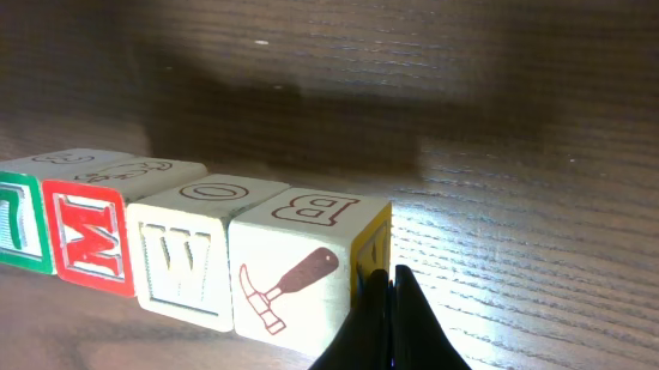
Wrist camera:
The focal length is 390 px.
Let me know the depth of the green block at pixel (25, 241). Roughly 11.5 cm from the viewpoint.
Does the red block at pixel (84, 206) appear on the left or right relative to the tool tip? Left, judging by the image.
How far in front of the tool tip does the red block at pixel (84, 206) sit along the approach axis, ignoring sideways offset? About 1.6 cm along the axis.
How far is it from the fingertips to the white block at pixel (313, 236)? Close to 2.6 cm.
left or right of the gripper, the green block at pixel (25, 241)? Easy: left.
